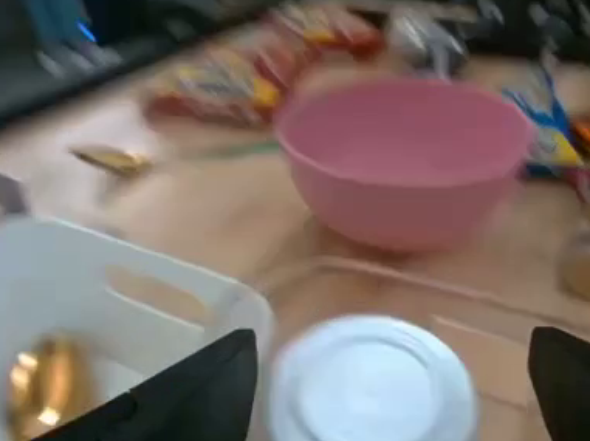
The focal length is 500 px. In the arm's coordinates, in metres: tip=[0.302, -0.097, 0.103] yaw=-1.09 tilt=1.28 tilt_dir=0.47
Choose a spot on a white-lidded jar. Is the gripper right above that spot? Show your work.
White-lidded jar: at (369, 406)
Where the gripper would land: (402, 356)
Offset right in the picture ≈ -0.007 m
Offset up in the picture ≈ -0.012 m
Picture right, in the arm's axes = (cos(yaw), sin(yaw)) = (cos(-1.09), sin(-1.09)) = (0.462, -0.887)
Picture up, in the arm's axes = (-sin(yaw), cos(yaw)) = (0.887, 0.462)
Move = offset right × picture right + offset up × picture up = -0.007 × (0.462, -0.887) + (-0.012) × (0.887, 0.462) = (-0.014, 0.001) m
Goal = tip + move = (0.302, -0.097) + (-0.014, 0.001) = (0.288, -0.096) m
Length of the move = √((-0.014)² + 0.001²) = 0.014 m
Lined up (within 0.02 m)? 0.014 < 0.02, so yes
